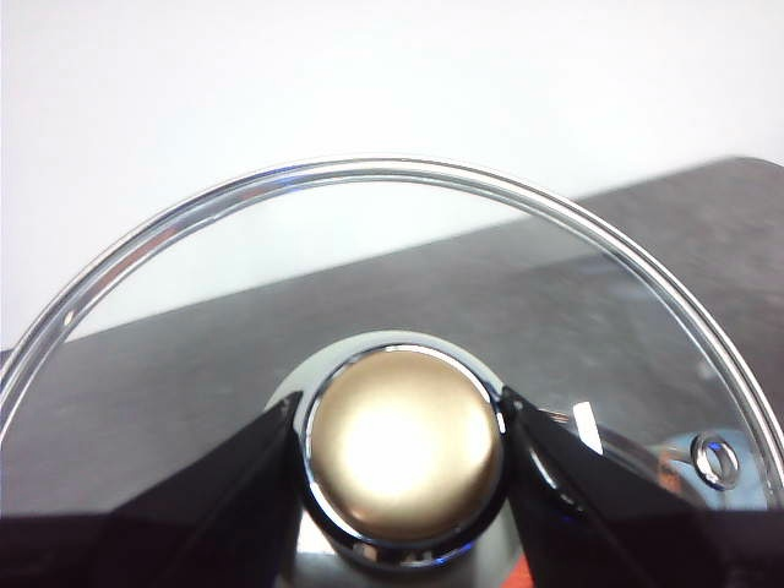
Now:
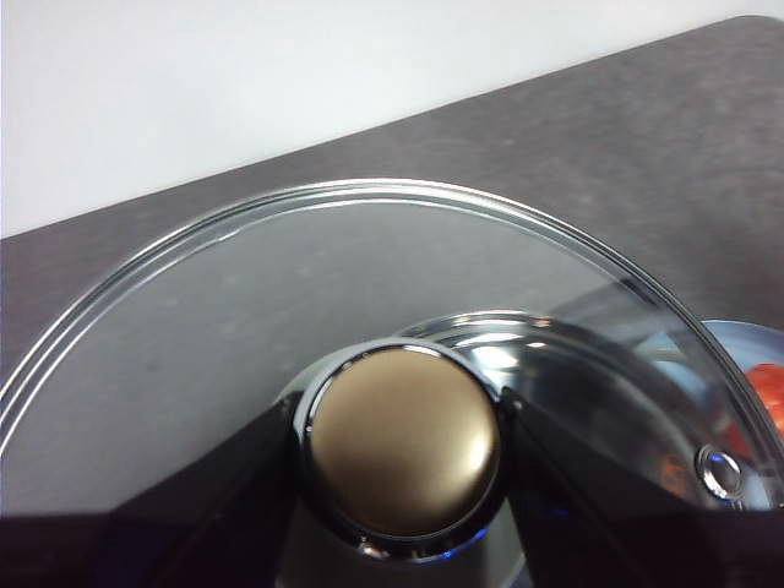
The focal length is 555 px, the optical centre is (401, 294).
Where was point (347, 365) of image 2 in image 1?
moved
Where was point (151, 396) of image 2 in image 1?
hidden
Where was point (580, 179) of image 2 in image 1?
[593, 298]
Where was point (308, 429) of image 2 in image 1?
moved
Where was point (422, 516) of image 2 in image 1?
moved
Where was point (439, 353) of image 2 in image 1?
moved
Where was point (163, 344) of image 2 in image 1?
hidden
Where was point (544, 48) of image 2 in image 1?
[557, 184]
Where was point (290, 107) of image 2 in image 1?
[334, 231]
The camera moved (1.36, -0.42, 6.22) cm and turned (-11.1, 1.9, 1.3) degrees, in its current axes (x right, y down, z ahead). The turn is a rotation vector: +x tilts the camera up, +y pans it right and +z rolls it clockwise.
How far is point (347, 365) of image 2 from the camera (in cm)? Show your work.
Match in image 1: it moved, so can't triangulate
Estimated depth ≈ 10.9 cm
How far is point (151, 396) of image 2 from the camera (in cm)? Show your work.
Match in image 1: hidden, so can't triangulate
Estimated depth ≈ 16.4 cm
